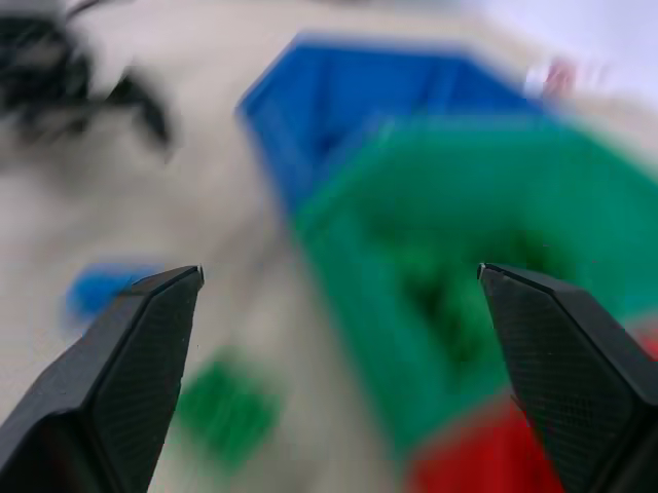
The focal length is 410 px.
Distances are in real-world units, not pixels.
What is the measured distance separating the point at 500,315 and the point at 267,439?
10.5 centimetres

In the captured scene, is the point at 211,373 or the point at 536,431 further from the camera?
the point at 211,373

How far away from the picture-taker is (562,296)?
7.2 cm

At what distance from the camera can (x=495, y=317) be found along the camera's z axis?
9.5 centimetres

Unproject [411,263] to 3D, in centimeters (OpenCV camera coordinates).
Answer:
(4.1, 0.8, 18.8)

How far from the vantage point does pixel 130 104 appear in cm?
24.0

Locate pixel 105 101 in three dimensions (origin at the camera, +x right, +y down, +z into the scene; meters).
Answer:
(-0.129, -0.086, 0.239)

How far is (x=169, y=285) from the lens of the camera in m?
0.082

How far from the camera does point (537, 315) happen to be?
0.250 feet

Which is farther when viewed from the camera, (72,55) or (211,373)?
(72,55)

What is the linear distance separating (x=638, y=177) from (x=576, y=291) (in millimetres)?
184

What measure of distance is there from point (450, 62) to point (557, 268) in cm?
17.7

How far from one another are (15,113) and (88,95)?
0.126 feet

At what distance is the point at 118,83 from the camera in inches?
9.40

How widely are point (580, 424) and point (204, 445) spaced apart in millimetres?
123

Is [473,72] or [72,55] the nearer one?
[72,55]

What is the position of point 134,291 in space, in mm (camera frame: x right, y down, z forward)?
(-36, 9, 77)

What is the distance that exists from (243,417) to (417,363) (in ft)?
0.226

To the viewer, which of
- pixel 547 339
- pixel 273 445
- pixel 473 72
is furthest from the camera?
pixel 473 72

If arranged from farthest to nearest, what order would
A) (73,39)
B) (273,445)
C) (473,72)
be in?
(473,72)
(73,39)
(273,445)

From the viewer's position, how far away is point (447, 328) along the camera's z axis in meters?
0.180

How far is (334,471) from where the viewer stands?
15.2cm

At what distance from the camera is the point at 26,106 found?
221mm
